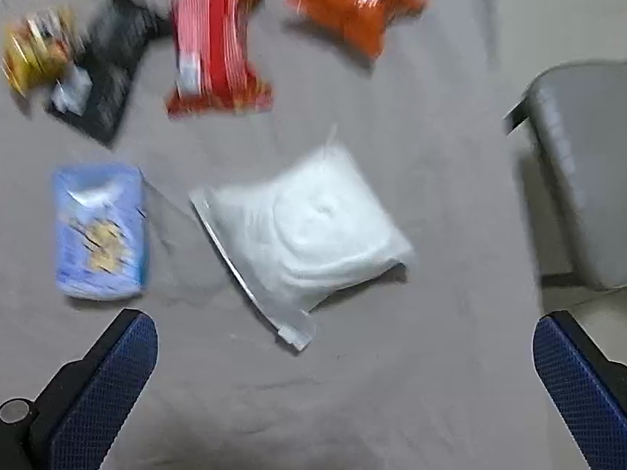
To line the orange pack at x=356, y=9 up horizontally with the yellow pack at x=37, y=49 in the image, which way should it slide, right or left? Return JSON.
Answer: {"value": "left"}
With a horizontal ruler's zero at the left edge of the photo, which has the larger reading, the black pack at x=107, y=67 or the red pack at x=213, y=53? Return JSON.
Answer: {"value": "the red pack"}
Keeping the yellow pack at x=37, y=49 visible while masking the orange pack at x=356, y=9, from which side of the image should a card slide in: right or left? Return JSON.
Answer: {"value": "right"}
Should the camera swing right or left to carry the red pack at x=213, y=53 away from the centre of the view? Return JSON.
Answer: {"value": "right"}
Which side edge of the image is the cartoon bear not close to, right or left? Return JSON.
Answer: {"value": "right"}
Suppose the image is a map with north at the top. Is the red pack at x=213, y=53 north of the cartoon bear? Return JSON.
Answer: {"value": "yes"}
